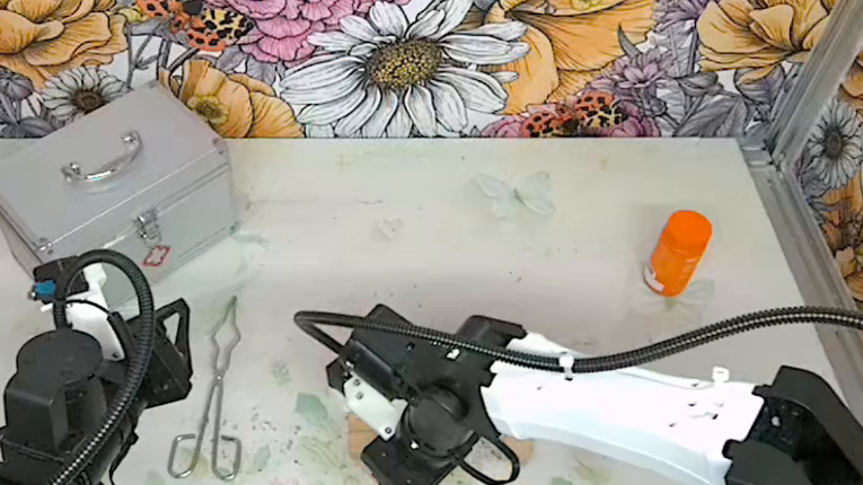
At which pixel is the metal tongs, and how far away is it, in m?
(226, 447), 0.932 m
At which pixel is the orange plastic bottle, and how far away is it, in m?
(687, 235), 1.015 m
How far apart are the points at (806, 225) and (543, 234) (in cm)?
39.7
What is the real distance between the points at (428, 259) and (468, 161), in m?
0.20
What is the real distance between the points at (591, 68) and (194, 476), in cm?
74.4
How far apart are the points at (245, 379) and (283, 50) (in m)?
0.44
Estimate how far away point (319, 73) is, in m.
1.18
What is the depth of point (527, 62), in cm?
116.2
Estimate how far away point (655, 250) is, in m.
1.05
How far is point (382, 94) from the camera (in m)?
1.21
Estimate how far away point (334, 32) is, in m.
1.12
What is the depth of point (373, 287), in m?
1.08
